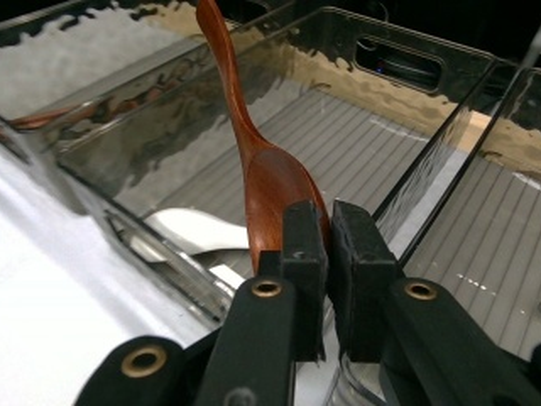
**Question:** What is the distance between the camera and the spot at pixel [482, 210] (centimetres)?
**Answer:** 25.8 centimetres or so.

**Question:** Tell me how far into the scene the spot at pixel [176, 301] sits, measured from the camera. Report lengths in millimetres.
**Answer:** 219 millimetres or so.

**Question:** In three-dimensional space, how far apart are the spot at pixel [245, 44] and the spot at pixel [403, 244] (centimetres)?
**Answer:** Close to 20.4 centimetres.

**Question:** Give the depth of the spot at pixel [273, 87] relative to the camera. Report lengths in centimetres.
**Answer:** Depth: 31.8 centimetres.

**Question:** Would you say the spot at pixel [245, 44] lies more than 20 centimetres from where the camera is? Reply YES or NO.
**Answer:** YES.

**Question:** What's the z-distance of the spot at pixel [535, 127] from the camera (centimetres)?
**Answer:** Looks like 26.7 centimetres.

